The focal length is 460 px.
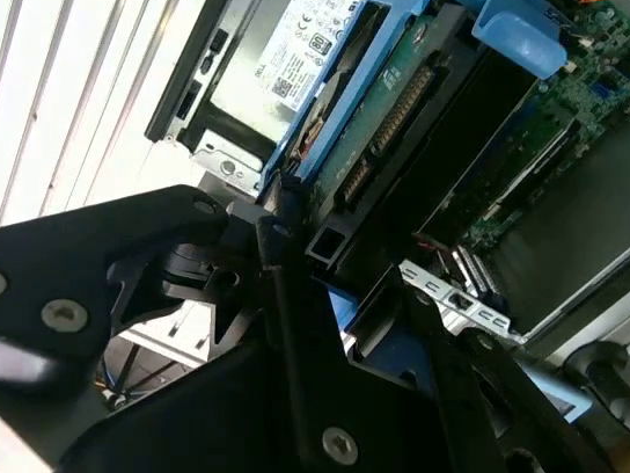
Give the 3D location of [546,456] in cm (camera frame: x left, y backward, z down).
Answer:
(-4.8, -9.5, 4.5)

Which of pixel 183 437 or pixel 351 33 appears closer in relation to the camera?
pixel 183 437

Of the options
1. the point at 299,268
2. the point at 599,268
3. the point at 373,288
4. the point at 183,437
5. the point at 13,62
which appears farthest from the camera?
the point at 13,62

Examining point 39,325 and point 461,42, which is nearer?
point 39,325

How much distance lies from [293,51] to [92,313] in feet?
0.804

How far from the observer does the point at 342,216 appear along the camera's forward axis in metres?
0.125

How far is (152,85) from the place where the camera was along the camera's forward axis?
44.4 cm

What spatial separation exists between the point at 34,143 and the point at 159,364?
1444 mm

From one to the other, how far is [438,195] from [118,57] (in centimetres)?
41.0

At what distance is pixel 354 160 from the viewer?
125 millimetres

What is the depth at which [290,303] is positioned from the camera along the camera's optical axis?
0.290 ft

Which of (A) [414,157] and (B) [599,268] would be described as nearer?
(A) [414,157]

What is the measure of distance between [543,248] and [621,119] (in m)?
0.139

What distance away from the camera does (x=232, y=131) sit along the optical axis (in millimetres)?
301

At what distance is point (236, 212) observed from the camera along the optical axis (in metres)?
0.122

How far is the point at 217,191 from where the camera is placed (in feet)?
1.614

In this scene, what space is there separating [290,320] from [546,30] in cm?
8.1

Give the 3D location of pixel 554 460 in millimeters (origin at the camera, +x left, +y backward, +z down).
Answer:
(-49, -93, 46)

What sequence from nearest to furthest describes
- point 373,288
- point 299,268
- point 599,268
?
point 299,268 → point 373,288 → point 599,268

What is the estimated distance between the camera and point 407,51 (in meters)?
0.127

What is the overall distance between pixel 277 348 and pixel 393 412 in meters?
0.024

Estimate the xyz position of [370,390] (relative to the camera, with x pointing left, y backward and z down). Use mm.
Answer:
(-10, -84, 28)

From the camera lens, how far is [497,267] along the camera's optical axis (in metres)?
0.492
